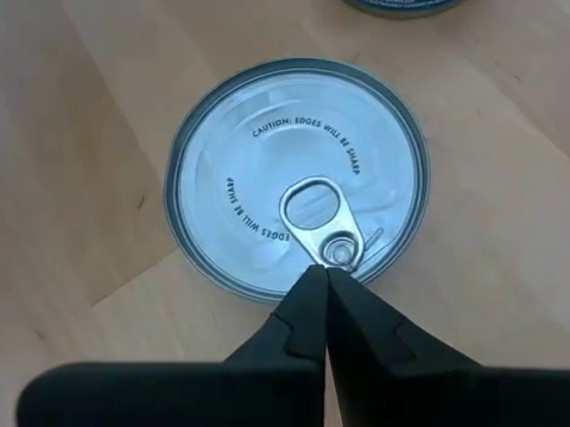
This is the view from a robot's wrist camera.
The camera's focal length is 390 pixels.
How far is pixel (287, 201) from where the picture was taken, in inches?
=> About 5.1 inches
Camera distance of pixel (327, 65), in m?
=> About 0.131 meters
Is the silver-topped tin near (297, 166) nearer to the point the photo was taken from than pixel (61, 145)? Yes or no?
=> Yes
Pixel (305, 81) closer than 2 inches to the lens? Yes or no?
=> No
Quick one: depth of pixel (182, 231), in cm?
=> About 13.0 centimeters
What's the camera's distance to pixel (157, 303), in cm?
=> About 14.4 centimeters
